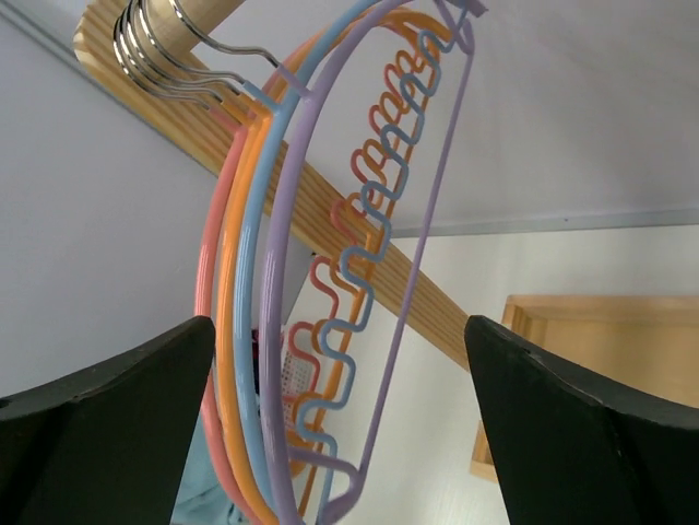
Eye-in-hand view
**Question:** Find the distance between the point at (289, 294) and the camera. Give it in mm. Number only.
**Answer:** 1016

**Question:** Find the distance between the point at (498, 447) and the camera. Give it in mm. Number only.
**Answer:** 120

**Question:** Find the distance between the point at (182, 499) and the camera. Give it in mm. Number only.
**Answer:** 679

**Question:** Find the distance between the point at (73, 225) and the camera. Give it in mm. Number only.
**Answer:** 756

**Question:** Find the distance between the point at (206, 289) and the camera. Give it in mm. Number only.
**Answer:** 228

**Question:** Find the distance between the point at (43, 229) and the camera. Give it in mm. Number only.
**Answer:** 725

